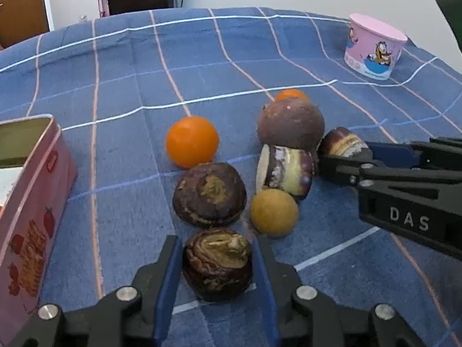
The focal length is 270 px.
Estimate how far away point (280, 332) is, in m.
0.065
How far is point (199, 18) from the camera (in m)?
0.339
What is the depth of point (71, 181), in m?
0.171
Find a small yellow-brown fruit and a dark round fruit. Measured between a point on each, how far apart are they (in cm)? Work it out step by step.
Small yellow-brown fruit: at (274, 213), depth ≈ 13.7 cm
Dark round fruit: at (217, 266), depth ≈ 11.4 cm
Offset across the image ≈ 3.7 cm
Depth offset = 13.7 − 11.4 = 2.3 cm
Straight-line distance = √(offset across the image² + depth offset²) = √(3.7² + 2.3²) = 4.4 cm
